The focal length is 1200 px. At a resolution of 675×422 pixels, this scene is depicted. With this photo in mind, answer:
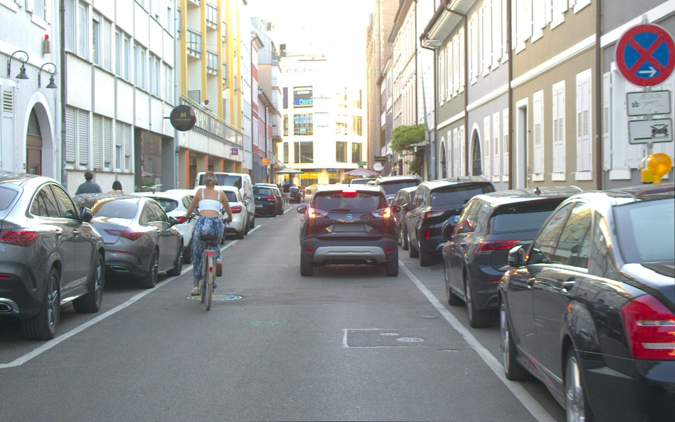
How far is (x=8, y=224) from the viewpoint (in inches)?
453

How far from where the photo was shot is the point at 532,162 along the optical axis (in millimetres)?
33202

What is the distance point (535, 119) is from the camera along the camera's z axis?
33.2 m

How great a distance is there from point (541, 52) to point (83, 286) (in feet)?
64.9

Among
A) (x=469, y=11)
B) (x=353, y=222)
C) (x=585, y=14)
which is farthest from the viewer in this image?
(x=469, y=11)

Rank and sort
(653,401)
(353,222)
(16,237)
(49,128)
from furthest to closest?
(49,128) > (353,222) > (16,237) > (653,401)

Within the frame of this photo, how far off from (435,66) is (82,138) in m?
37.3

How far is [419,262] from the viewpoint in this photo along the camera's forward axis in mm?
24711

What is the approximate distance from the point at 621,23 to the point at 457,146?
3116cm

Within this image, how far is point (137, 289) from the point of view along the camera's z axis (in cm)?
1891

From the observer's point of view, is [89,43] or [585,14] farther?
[89,43]

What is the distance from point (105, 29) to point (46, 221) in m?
21.3

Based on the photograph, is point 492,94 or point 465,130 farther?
point 465,130

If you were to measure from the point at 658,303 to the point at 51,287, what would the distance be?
7.50m

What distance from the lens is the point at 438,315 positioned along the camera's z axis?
1491cm

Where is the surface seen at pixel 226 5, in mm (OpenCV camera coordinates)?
(-6618, -12127, 73073)

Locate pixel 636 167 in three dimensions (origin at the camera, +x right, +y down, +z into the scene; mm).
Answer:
(5477, -704, 21885)

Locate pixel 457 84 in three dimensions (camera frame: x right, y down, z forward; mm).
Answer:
(5383, -5350, 53203)

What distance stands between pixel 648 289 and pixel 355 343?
6793 mm

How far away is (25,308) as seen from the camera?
11.5m

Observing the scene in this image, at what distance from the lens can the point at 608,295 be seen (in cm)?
586

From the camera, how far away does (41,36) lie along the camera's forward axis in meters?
25.7

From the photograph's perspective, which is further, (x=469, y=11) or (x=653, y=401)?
(x=469, y=11)
